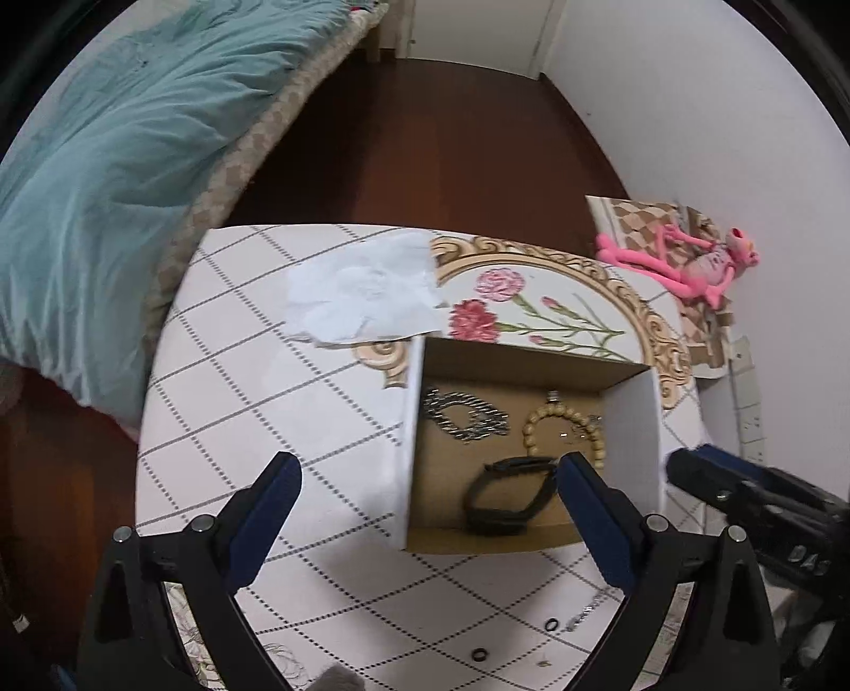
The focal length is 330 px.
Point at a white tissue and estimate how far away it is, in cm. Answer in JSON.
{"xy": [367, 291], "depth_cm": 26.1}
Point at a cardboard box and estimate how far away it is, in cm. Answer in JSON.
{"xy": [511, 377], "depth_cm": 23.7}
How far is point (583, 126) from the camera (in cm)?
116.5
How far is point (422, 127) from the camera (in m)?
1.062
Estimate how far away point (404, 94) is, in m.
1.168
